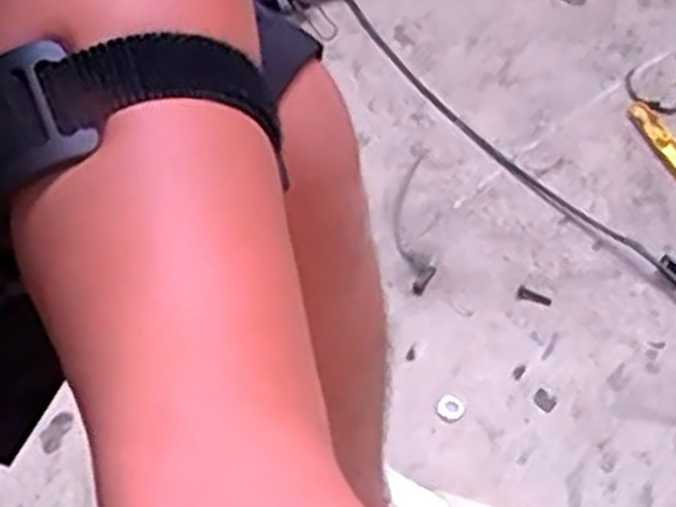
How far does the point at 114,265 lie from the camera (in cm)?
23.4

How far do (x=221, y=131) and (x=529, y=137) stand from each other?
2.698 feet

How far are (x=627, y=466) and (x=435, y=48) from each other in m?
0.534

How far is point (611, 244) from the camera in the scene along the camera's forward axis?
3.118ft

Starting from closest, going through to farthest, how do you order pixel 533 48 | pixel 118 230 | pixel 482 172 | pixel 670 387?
pixel 118 230
pixel 670 387
pixel 482 172
pixel 533 48

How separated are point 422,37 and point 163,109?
0.933m

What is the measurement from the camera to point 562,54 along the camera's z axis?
3.667 ft

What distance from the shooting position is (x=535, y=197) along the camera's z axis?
1000 mm

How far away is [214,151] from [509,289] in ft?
2.358

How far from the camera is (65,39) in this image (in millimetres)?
259

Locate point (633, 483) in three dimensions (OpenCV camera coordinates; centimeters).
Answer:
(26.0, 20.4, 84.0)

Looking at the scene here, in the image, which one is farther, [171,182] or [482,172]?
[482,172]

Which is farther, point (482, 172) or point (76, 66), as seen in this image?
point (482, 172)

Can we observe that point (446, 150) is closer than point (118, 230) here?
No

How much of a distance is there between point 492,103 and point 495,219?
7.01 inches

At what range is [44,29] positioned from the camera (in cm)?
26.3

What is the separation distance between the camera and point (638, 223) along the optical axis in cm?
98.9

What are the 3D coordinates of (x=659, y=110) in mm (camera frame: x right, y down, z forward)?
(360, -161, 1060)

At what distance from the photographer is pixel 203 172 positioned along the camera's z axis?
0.251 m

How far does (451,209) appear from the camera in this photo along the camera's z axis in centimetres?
101.2

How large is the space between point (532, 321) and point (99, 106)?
719mm

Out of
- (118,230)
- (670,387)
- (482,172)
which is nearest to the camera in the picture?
(118,230)

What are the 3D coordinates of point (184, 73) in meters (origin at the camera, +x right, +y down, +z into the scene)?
(-0.039, -0.047, 0.258)
